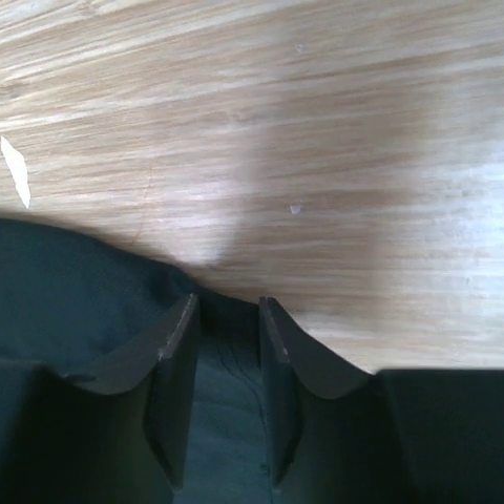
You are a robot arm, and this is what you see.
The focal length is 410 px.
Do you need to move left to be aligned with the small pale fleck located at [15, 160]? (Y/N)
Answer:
Y
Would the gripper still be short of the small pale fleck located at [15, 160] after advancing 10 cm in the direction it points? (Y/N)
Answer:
N
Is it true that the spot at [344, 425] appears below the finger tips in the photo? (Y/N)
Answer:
Y
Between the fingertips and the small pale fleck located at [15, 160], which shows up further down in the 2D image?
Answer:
the fingertips
